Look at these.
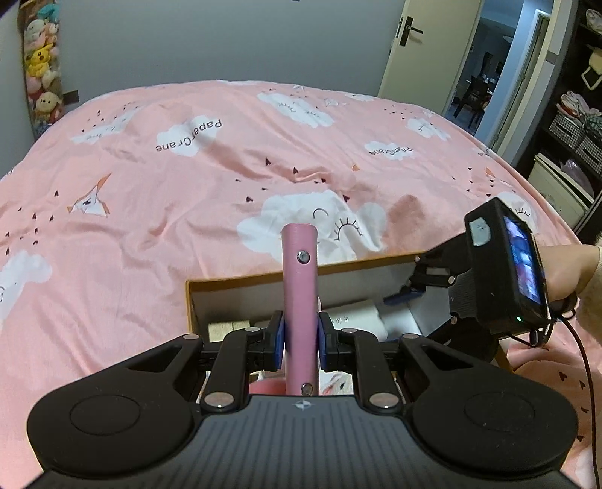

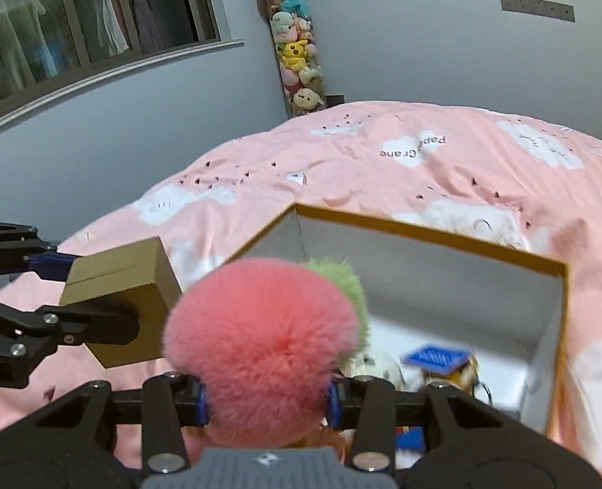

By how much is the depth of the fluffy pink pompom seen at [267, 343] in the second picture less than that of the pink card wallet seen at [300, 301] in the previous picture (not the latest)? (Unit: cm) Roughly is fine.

3

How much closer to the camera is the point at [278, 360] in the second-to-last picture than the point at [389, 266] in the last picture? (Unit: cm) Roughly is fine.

25

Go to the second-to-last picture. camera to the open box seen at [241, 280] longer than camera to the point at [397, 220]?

Nope

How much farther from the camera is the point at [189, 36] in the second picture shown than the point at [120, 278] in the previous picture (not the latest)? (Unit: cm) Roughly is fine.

153

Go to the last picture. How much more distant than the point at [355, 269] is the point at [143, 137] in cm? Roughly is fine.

104

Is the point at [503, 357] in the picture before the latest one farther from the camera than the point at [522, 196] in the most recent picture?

Nope

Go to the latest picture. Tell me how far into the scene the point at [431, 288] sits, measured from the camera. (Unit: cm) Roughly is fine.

34

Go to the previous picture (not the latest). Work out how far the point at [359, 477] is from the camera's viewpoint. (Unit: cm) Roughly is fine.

4

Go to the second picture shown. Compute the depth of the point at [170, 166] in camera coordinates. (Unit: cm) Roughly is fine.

159

